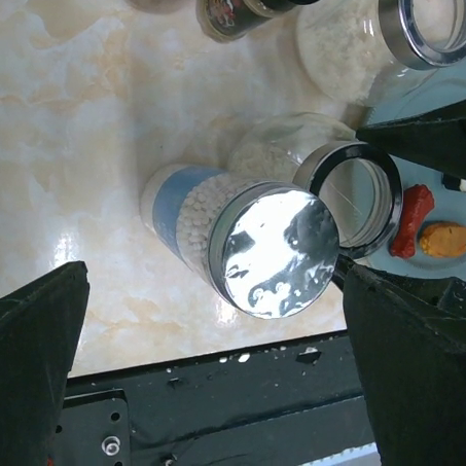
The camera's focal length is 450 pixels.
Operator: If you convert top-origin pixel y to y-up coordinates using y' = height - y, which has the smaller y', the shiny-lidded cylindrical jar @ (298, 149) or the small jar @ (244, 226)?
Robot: The small jar
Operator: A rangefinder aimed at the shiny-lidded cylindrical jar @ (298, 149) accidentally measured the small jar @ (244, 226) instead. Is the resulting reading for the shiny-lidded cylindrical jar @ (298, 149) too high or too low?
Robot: Too low
